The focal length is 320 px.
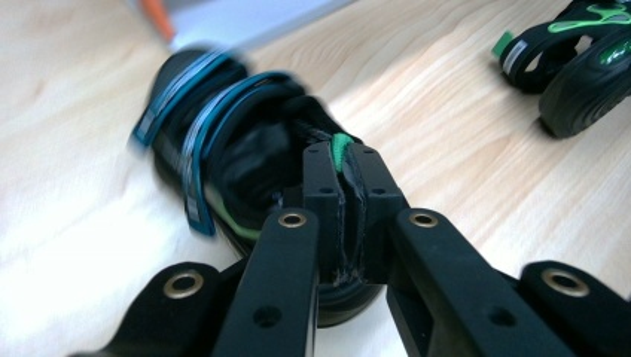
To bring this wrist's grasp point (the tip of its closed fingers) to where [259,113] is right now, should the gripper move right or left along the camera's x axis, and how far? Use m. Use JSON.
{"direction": "left", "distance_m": 0.030}

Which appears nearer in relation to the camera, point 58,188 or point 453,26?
point 58,188

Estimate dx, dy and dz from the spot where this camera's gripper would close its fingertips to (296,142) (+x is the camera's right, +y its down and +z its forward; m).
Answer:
(-0.013, -0.012, 0.040)

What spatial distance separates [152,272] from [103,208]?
51 millimetres

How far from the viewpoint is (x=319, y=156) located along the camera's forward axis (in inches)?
4.24

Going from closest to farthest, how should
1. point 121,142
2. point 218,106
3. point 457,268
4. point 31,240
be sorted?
point 457,268 → point 218,106 → point 31,240 → point 121,142

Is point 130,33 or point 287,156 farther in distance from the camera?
point 130,33

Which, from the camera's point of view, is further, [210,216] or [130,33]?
[130,33]

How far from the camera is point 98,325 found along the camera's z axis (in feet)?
0.532

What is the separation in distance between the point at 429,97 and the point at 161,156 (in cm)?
20.9

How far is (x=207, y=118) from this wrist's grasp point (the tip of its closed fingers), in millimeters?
55

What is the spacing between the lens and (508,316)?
0.051 m

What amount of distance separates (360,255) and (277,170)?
0.211ft

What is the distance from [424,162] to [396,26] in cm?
14.8

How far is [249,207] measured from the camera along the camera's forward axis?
13.2cm

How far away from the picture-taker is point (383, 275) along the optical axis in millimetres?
88

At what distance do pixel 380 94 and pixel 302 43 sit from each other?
80 millimetres

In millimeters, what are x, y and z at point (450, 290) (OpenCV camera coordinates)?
(23, 19, 56)

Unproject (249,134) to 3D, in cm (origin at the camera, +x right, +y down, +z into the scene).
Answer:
(-2.9, -2.0, 14.3)

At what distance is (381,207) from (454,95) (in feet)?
0.734

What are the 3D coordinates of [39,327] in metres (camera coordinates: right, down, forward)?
(-0.137, 0.074, 0.159)

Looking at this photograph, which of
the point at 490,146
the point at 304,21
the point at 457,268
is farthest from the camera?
the point at 304,21

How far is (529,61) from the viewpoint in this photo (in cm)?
25.4

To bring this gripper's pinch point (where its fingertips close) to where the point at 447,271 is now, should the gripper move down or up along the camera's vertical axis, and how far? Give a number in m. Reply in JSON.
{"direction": "down", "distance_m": 0.022}

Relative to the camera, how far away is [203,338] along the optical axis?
0.173ft

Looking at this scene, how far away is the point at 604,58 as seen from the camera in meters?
0.212

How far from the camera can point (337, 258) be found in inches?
3.41
